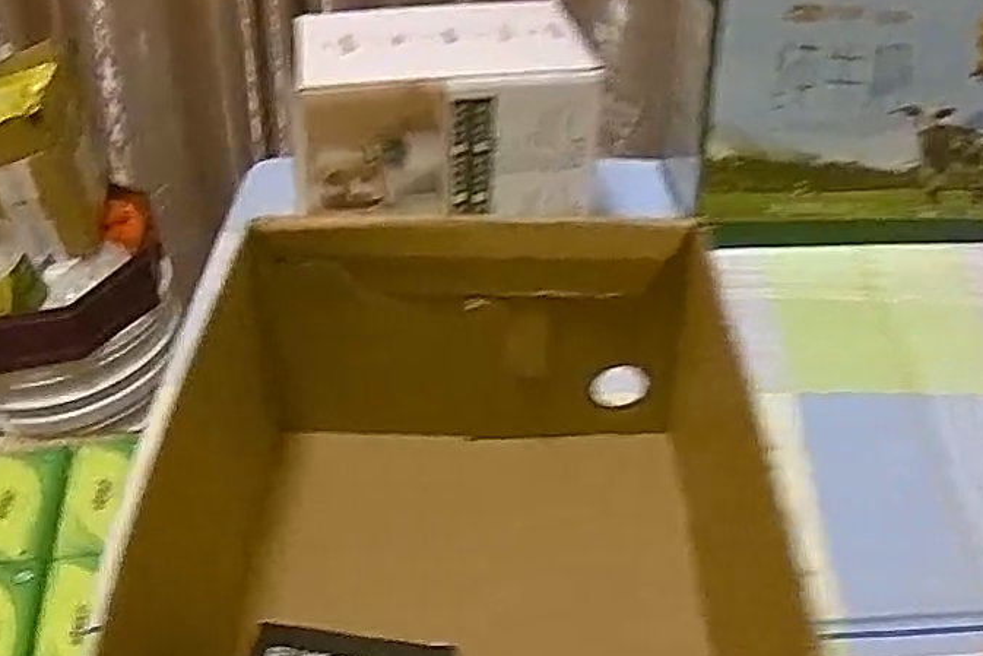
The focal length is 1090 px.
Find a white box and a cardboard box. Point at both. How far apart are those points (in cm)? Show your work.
White box: pixel (419, 105), depth ≈ 61.0 cm
Cardboard box: pixel (874, 79), depth ≈ 64.9 cm
Difference across the image ≈ 28.3 cm
Depth difference = 64.9 - 61.0 = 3.9 cm
Straight-line distance = √(difference across the image² + depth difference²) = √(28.3² + 3.9²) = 28.6 cm
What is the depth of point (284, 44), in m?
1.490
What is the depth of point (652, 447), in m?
0.560
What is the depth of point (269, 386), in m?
0.521
